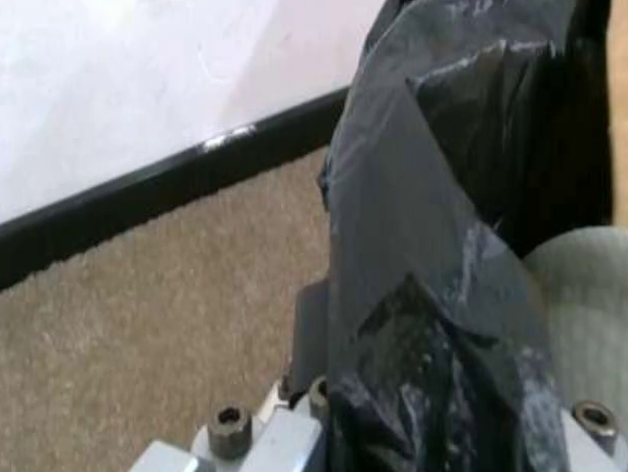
1. Determine whether the surface at 14,353 is positioned farther from the camera than the surface at 326,74. Answer yes or no.
no
2. Tell me the distance between the camera and the surface at 189,251.
Depth: 49.5 centimetres.
3. How far is the surface at 99,319 to the surface at 267,331?
Estimated: 15.1 centimetres.
4. Distance from the surface at 58,329 to the surface at 326,74?
The distance is about 31.7 centimetres.
